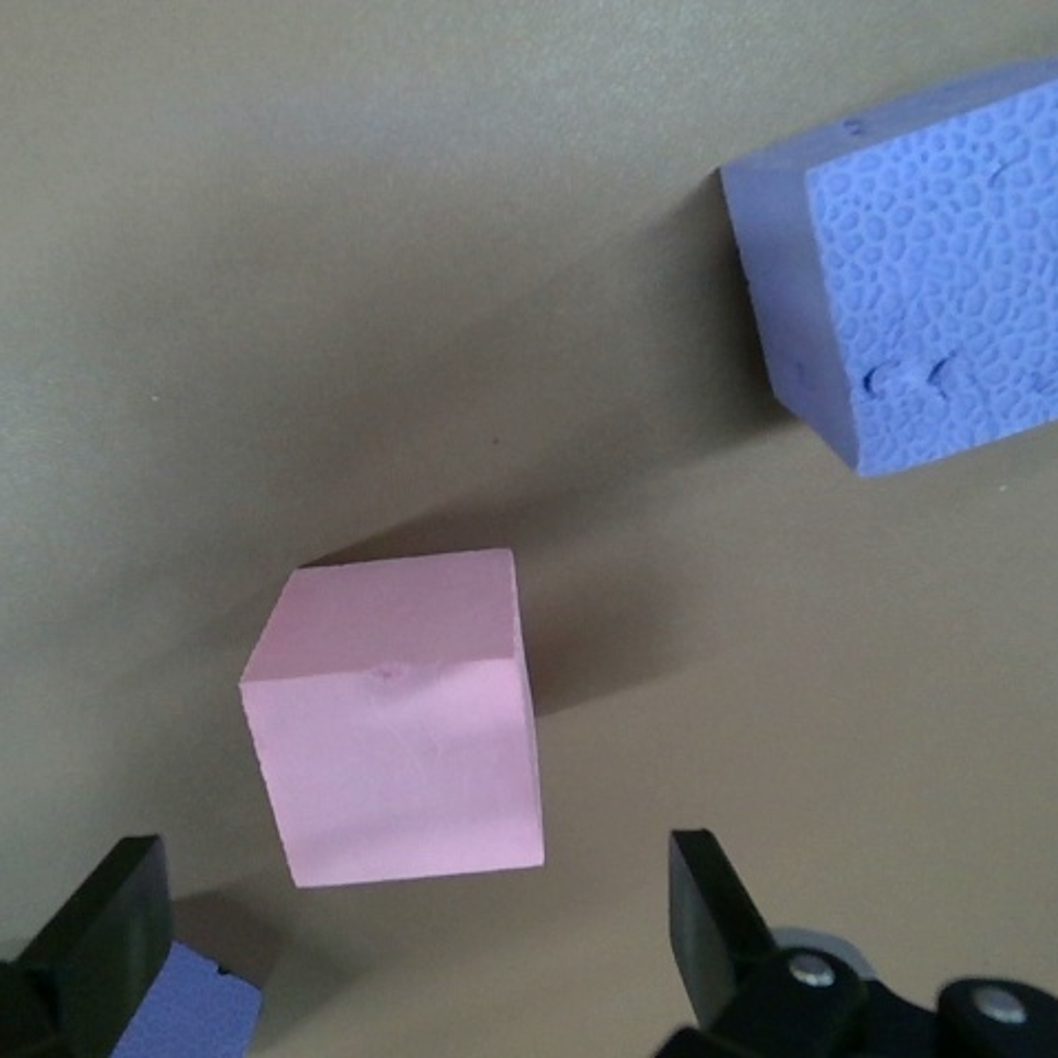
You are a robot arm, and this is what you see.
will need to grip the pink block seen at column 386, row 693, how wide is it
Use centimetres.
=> Somewhere near 6.1 cm.
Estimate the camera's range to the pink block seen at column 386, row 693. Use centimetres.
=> Maybe 18.3 cm.
